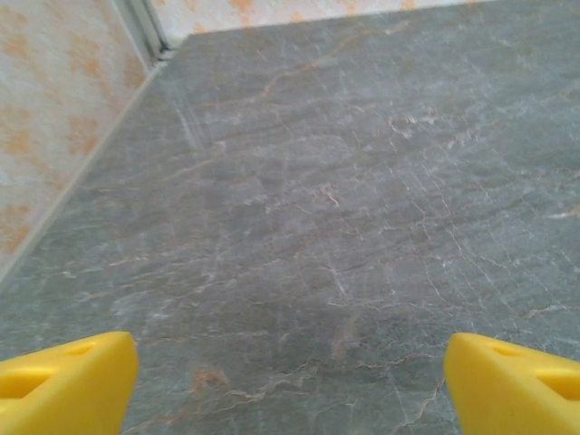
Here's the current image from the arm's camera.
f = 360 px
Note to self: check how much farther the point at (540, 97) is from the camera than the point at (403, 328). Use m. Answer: About 0.094 m
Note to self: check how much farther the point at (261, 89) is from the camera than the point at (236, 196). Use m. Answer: About 0.092 m
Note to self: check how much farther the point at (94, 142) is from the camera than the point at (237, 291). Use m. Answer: About 0.224 m
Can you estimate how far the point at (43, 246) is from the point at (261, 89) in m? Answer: About 0.240 m
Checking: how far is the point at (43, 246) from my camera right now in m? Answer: About 0.275 m
